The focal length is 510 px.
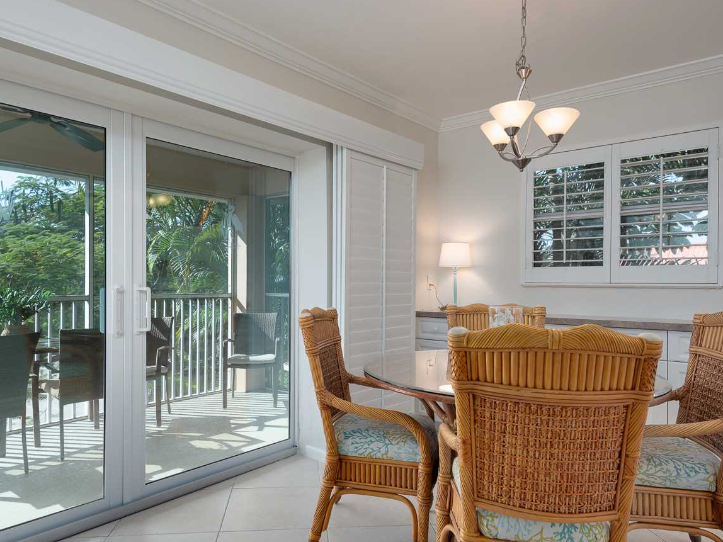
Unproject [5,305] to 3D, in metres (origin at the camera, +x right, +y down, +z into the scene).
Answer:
(-1.55, 0.15, 2.11)

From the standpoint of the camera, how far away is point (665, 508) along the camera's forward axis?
184cm

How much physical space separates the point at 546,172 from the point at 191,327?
2.84 metres

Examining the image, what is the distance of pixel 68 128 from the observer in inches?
92.6

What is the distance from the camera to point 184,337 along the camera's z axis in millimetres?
2872

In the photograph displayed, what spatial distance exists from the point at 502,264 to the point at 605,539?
2.92m

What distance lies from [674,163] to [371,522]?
2.97 m

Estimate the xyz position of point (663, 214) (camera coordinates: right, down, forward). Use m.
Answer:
(1.98, -0.36, 3.55)

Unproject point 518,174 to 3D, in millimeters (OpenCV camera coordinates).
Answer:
(1204, -749, 4114)

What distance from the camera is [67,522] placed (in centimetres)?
225

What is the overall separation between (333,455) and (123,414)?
1.13 m

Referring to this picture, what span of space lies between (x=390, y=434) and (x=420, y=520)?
1.18ft

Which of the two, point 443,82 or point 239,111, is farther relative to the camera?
point 443,82

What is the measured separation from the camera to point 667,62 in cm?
346

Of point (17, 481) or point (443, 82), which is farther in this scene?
point (443, 82)

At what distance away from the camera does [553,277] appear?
3.93m

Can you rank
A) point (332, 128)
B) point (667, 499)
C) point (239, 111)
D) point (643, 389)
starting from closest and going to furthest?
point (643, 389) < point (667, 499) < point (239, 111) < point (332, 128)

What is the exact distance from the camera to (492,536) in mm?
1444

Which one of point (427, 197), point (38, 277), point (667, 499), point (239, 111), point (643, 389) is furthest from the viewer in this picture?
point (427, 197)

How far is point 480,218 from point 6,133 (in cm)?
331

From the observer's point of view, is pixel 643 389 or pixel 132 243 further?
pixel 132 243

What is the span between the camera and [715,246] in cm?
337

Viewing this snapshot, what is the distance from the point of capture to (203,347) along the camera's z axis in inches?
117
